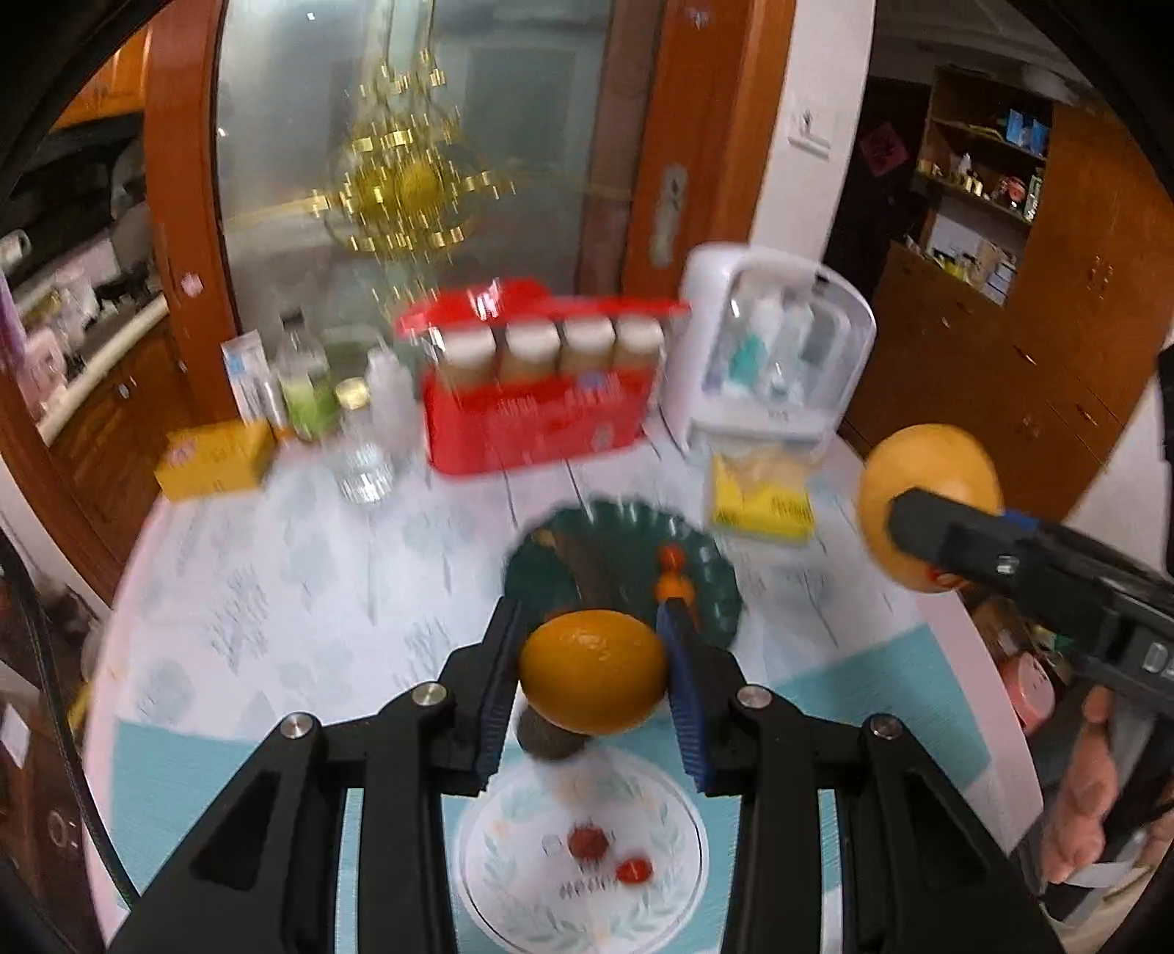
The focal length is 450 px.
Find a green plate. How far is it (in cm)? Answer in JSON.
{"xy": [613, 538], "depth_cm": 50.4}
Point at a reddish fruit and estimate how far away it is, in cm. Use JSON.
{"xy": [633, 869], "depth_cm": 25.2}
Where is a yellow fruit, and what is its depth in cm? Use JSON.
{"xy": [593, 671], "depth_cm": 9.3}
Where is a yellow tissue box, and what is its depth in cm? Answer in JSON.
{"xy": [764, 508], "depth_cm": 50.2}
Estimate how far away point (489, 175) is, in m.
0.479
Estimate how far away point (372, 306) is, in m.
0.573
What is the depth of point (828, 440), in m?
0.613
